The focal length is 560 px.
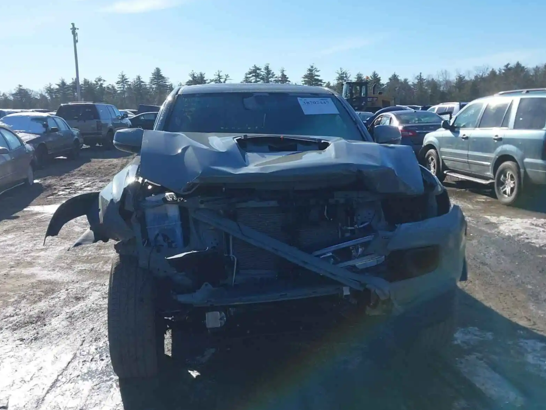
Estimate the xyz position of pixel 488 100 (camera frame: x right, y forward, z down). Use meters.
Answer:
(3.93, 10.23, -1.91)

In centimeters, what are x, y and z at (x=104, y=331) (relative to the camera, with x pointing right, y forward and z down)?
(-134, 443, 101)

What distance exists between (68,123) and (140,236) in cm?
1846

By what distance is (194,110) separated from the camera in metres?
4.98

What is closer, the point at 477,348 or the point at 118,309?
the point at 118,309

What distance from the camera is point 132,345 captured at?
10.8 ft

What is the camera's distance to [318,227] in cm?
351

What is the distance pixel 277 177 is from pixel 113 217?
1.02m

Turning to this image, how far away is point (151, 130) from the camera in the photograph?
407cm

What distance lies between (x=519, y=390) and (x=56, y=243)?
583 centimetres

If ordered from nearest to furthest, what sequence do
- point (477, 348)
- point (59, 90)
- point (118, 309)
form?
point (118, 309), point (477, 348), point (59, 90)

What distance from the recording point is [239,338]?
10.7ft

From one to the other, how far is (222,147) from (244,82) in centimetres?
235

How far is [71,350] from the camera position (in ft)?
13.4

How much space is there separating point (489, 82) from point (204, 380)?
187 feet

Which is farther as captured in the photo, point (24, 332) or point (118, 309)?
point (24, 332)

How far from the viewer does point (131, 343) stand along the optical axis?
3290mm

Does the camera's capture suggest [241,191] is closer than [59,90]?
Yes

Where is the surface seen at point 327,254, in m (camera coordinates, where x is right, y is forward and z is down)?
(0.32, 3.30, 0.29)

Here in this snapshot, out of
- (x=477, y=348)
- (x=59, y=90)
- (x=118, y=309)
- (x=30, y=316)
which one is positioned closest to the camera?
(x=118, y=309)

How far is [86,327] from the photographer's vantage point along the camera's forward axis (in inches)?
178

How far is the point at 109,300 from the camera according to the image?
11.0ft

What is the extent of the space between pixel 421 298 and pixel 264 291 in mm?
969
